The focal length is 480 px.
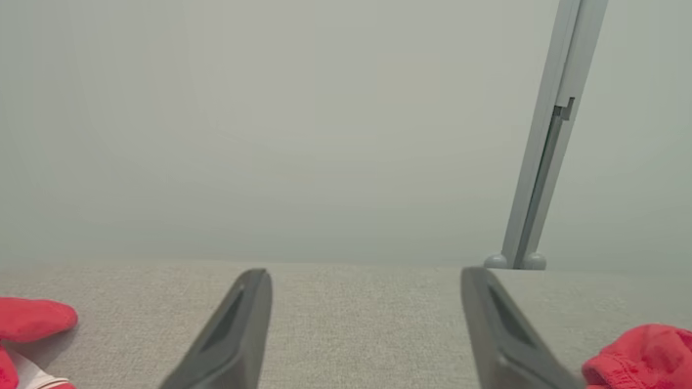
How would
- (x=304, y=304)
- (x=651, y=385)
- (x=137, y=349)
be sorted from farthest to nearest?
1. (x=304, y=304)
2. (x=137, y=349)
3. (x=651, y=385)

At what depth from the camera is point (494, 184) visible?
749mm

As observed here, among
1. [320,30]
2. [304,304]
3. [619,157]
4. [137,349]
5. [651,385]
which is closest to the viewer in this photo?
[651,385]

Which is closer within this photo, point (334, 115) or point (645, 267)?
point (334, 115)

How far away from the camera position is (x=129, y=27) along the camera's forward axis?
25.82 inches

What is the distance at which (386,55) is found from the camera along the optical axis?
0.677 meters

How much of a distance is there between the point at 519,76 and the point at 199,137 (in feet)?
1.516

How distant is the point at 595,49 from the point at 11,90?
2.647 feet

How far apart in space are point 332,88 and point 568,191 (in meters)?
0.412

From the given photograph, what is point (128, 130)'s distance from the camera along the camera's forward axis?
702mm

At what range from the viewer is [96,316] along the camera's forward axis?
1.234 feet

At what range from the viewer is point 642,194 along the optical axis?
76.8 cm

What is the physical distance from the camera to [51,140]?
0.703 m

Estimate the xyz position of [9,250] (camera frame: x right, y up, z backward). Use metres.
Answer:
(-0.518, -0.088, -0.760)

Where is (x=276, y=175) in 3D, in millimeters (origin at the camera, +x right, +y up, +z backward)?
(-102, 26, -731)

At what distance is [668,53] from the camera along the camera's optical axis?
2.260 ft

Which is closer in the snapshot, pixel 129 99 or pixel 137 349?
pixel 137 349

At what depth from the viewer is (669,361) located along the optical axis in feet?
0.846

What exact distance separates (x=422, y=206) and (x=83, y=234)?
1.716 feet

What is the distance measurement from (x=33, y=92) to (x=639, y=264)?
0.982 m

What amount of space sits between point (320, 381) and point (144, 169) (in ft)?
1.711

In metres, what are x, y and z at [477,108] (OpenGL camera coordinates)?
(0.193, 0.123, -0.707)

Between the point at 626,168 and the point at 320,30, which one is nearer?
the point at 320,30
